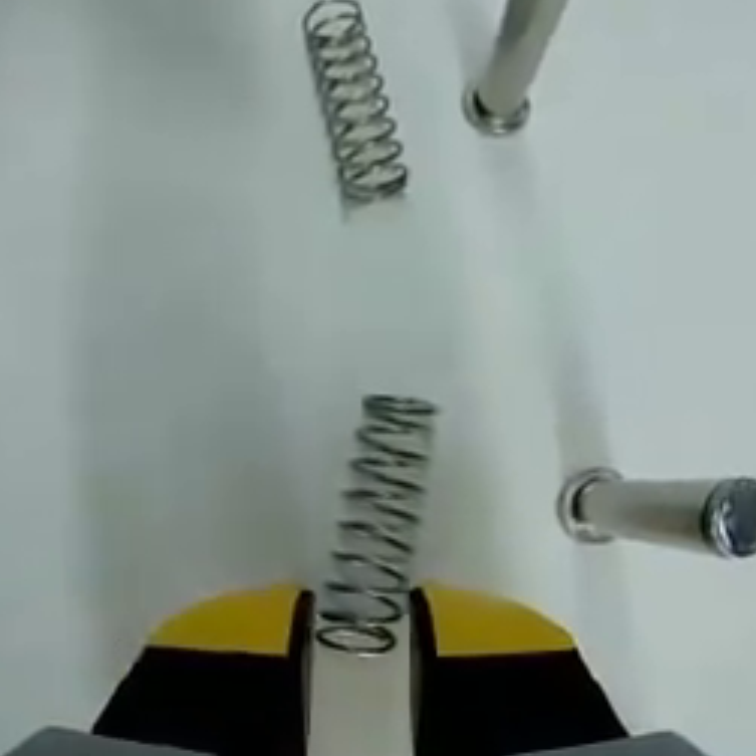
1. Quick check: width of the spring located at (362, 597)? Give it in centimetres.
Approx. 1.6 cm
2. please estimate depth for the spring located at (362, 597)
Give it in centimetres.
Approx. 12.2 cm
